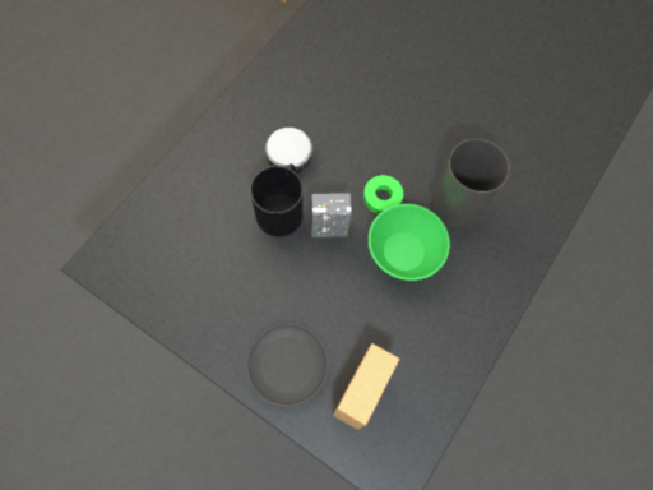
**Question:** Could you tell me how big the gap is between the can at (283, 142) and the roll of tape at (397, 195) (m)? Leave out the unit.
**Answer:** 0.116

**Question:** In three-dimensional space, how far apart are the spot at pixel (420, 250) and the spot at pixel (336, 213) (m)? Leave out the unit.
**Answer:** 0.183

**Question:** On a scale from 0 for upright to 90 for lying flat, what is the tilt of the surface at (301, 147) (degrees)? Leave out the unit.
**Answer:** 89

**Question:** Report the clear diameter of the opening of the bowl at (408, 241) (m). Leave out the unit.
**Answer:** 0.131

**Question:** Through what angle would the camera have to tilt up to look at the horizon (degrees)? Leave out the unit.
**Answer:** 69

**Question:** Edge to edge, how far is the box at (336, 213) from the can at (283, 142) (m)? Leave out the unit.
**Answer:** 0.092

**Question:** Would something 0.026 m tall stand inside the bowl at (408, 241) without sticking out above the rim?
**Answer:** Yes

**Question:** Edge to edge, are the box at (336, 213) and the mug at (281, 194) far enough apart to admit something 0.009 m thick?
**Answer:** Yes

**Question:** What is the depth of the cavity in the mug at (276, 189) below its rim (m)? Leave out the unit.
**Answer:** 0.102

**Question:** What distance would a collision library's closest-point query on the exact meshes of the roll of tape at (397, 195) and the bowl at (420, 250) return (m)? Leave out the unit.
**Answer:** 0.024

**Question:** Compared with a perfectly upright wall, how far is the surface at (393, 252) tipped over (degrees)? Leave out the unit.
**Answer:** 90

